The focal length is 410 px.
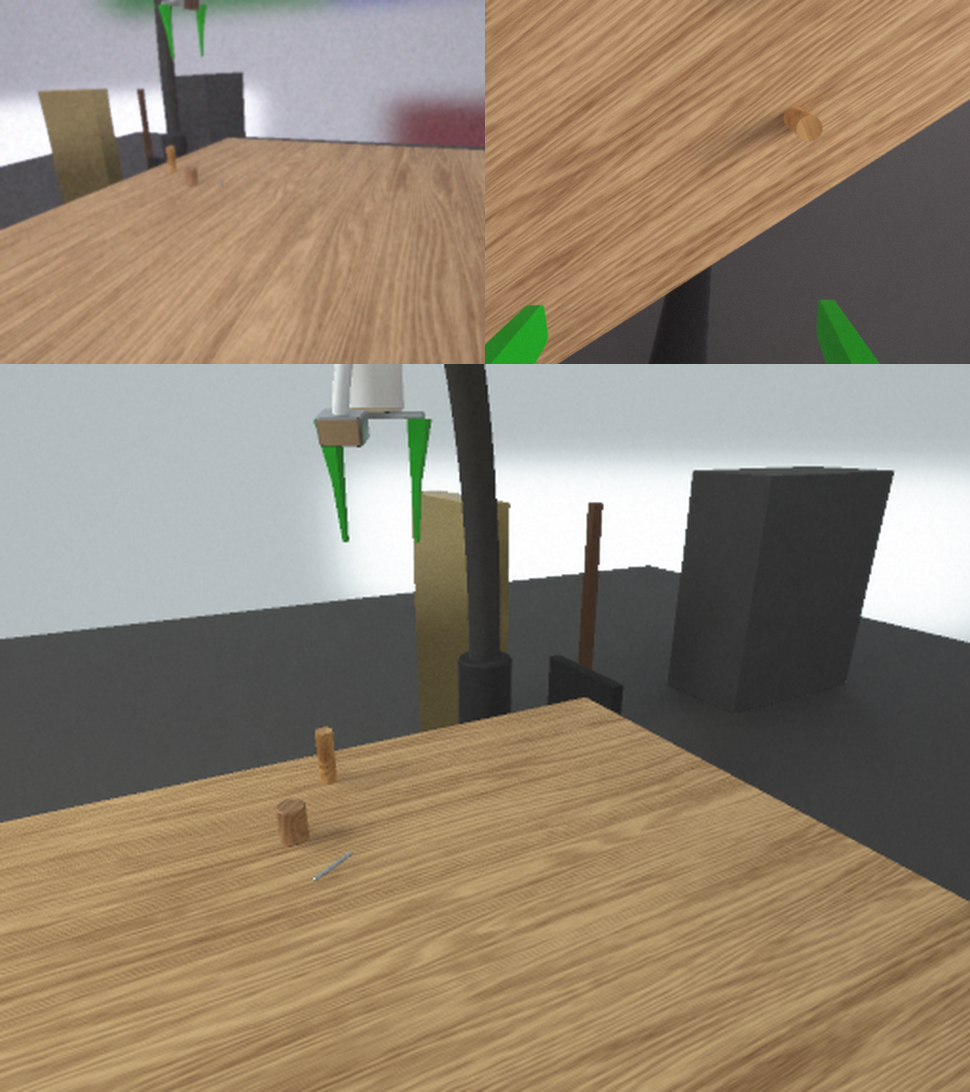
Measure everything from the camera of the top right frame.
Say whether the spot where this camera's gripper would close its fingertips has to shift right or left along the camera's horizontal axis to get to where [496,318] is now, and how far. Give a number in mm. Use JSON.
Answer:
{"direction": "left", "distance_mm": 216}

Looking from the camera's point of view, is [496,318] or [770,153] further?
[496,318]

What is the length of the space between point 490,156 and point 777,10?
0.898 ft

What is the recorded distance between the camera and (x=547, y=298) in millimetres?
396

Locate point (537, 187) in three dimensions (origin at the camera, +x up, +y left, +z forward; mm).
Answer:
(-5, 171, 364)

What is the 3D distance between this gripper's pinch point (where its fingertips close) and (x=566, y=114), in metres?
0.290

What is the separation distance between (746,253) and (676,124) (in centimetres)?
101.9

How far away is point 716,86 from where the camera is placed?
1.122 ft

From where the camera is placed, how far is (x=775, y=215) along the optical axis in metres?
0.375

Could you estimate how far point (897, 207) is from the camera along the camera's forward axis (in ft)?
4.216

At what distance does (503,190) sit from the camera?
365 mm

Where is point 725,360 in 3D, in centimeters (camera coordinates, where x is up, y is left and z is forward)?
(-63.1, 0.7, 143.7)

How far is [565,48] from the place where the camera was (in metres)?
0.332

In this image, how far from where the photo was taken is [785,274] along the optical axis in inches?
53.01

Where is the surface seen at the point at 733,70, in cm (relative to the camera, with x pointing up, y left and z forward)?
(9.2, -0.5, 33.9)

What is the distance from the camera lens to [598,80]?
0.339 m

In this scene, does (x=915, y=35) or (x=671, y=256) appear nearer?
(x=915, y=35)

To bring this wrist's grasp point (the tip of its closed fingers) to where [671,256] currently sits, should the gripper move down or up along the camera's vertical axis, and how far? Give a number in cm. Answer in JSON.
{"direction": "down", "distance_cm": 3.6}

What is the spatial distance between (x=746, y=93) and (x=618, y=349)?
1320mm

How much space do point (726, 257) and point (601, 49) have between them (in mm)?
1059

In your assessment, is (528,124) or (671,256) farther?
(671,256)

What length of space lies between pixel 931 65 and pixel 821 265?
1.076m

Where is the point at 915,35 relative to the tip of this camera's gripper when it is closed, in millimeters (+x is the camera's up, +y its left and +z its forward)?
(154, -165, 230)

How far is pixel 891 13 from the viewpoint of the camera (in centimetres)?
32.8

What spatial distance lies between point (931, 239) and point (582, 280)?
48.37 inches
